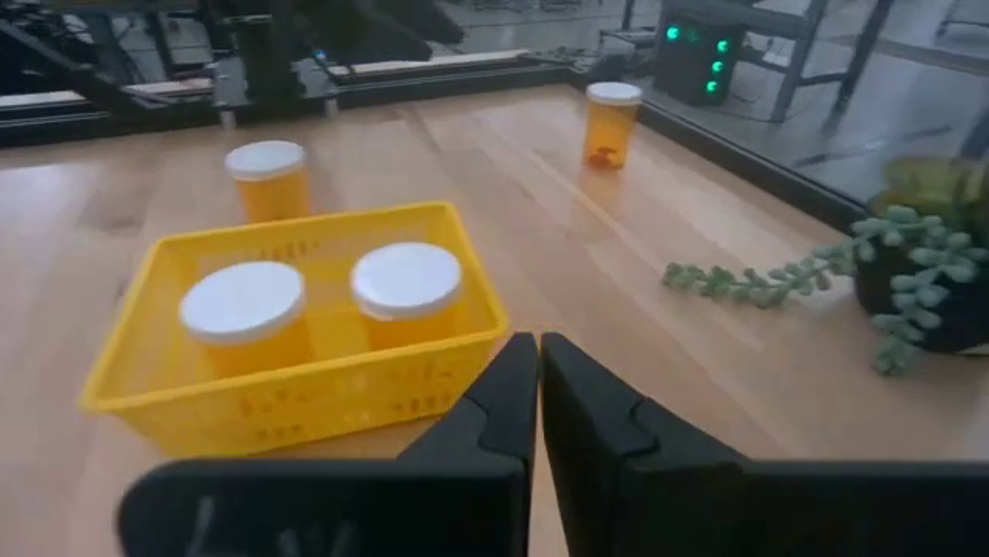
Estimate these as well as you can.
The yellow basket at (362, 389) vs the white cap at (244, 300): smaller in real life is the white cap.
The displacement taking the yellow basket at (362, 389) to the white cap at (244, 300), expressed in the camera's left/right, up/down and forward/back, is 44 mm to the left, 35 mm up and 6 mm back.
